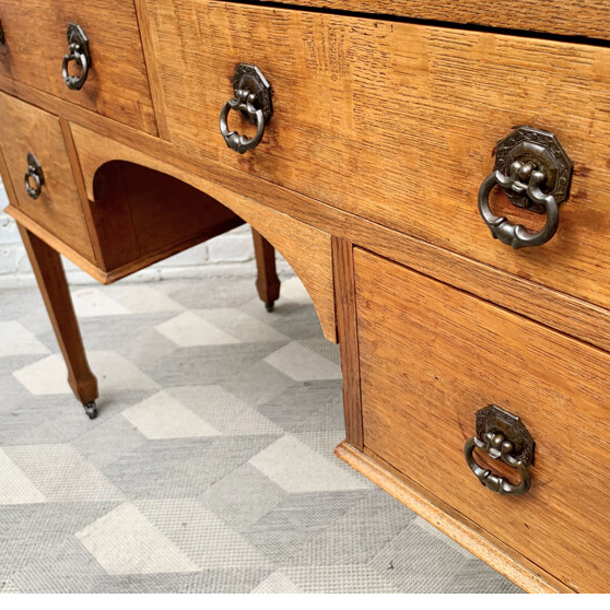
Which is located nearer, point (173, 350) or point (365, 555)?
point (365, 555)

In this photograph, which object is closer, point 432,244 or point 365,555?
point 432,244

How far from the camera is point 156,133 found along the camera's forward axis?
2.18 feet

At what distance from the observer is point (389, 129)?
1.41ft

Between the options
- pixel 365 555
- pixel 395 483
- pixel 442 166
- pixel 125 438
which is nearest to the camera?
pixel 442 166

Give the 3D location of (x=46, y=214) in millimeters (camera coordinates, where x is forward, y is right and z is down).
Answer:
(1027, -392, -138)

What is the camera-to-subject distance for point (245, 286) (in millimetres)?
1760

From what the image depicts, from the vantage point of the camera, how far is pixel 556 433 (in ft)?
1.43

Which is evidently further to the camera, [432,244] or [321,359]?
[321,359]

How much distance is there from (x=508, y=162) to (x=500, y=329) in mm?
120

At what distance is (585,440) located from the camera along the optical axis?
1.37 feet

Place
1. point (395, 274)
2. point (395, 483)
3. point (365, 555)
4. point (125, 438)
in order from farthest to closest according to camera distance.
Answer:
1. point (125, 438)
2. point (365, 555)
3. point (395, 483)
4. point (395, 274)

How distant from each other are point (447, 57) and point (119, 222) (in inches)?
27.4

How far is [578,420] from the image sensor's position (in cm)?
42

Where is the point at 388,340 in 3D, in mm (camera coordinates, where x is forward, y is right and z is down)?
(523, 66, 28)

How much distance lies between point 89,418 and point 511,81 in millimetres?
1181

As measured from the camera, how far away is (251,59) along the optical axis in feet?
1.65

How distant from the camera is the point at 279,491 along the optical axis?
1.16 m

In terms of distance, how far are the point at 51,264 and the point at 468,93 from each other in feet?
3.29

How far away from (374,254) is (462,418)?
0.46 ft

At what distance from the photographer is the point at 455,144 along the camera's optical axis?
40 cm

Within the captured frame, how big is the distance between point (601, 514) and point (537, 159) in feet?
0.78

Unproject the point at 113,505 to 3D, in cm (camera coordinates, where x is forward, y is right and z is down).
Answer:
(115, -32, 33)
